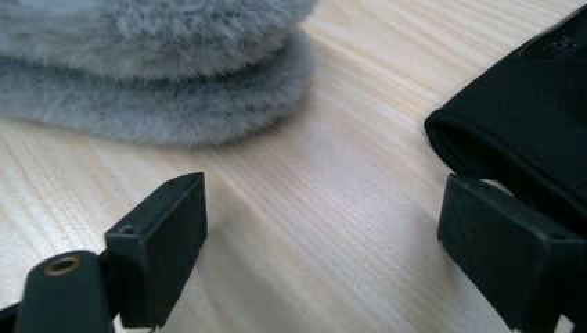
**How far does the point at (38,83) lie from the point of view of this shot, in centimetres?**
11.8cm

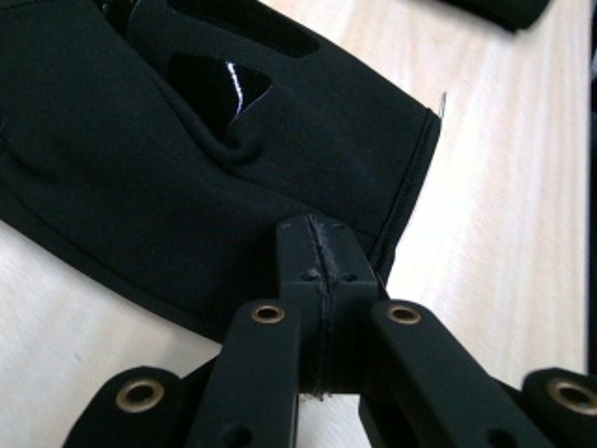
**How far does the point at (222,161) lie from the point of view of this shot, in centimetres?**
10.7cm

